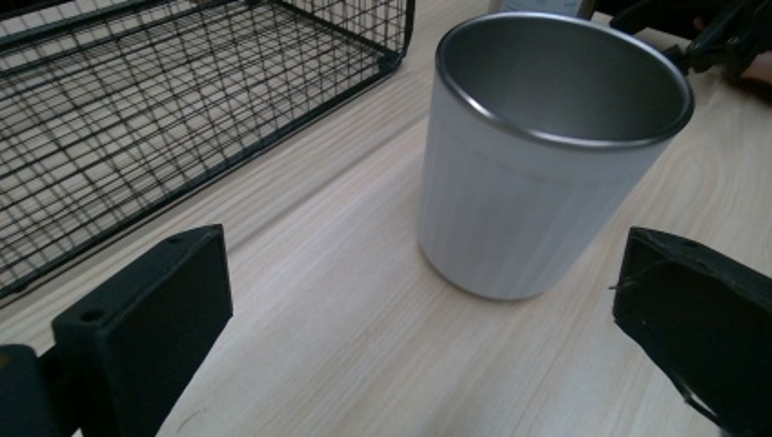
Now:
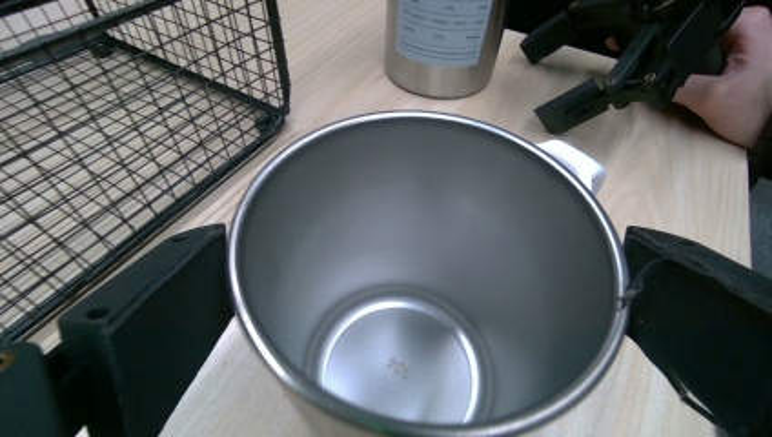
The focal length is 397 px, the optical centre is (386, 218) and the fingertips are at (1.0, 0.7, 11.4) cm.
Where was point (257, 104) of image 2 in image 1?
[374, 47]
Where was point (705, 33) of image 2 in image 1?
out of view
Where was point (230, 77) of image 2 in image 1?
[354, 22]
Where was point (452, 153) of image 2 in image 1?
[564, 53]
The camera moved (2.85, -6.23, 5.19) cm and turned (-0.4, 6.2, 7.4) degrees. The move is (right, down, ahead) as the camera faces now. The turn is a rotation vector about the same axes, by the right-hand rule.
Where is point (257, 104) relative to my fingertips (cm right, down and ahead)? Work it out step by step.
Same point in image 1: (374, 47)
Lens distortion: small
With the camera's turn undone = (374, 47) rotated by (0.4, -6.2, -7.4) degrees = (308, 47)
Disparity in y = 47 - 104 = -57 px
Pixels from centre = 47 - 218 = -171 px
Depth = (focal length * move down - pixels from centre * move ahead) / disparity = (397 * (-6.23) - (-171) * 5.19) / (-57) = (-2473.31 - (-887.49)) / (-57) = -1585.82 / (-57) = 27.8 cm
Right of the camera = (x - centre x) * depth / focal length = (257 - 386) * 27.8 / 397 = -9.0 cm
Down from the camera = (y - centre y) * depth / focal length = (104 - 218) * 27.8 / 397 = -8.0 cm
Offset = (right, down, depth) - fingertips = (-9.0, -8.0, 27.8) - (1.0, 0.7, 11.4) = (-10.0, -8.7, 16.4) cm
Would closing now pinch that exact spot? no
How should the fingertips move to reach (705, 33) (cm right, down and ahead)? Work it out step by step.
Same point in image 1: out of view, so can't triangulate
Depth ~ 22.2 cm
Right of the camera ~ 18.1 cm
Down from the camera ~ -10.5 cm
Offset = (right, down, depth) - fingertips = (18.1, -10.5, 22.2) - (1.0, 0.7, 11.4) = (17.1, -11.2, 10.8) cm
Would closing now pinch that exact spot? no
